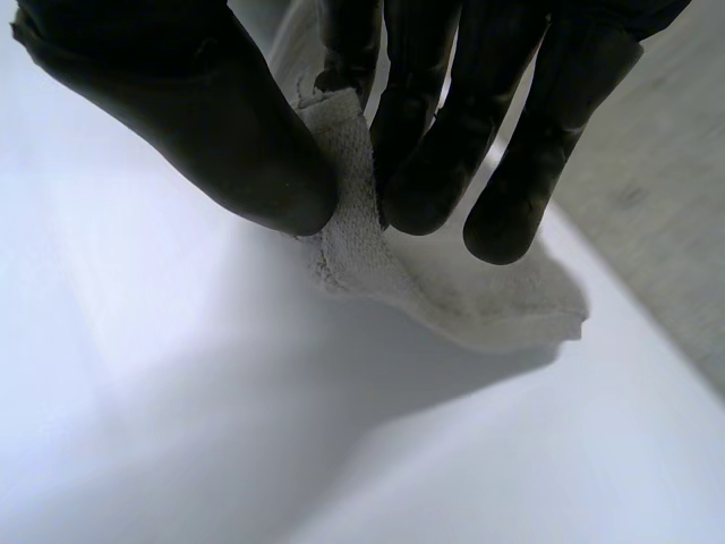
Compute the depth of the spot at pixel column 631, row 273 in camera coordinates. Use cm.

Roughly 51.6 cm.

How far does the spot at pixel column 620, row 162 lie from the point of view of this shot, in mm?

Roughly 509 mm.

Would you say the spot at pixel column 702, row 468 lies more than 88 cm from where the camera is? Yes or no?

No.

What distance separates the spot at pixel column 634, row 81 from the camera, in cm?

Roughly 48.8 cm.

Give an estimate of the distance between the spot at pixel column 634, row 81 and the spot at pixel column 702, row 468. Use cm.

Roughly 40.0 cm.

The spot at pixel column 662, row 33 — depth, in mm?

Roughly 465 mm.

